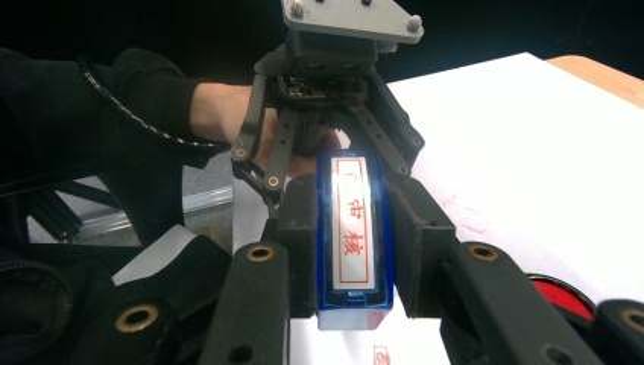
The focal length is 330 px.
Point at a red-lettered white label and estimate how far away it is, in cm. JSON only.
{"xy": [351, 233], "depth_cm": 8.6}
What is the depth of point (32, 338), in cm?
24.2
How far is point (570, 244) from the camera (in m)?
0.274
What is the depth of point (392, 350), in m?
0.230
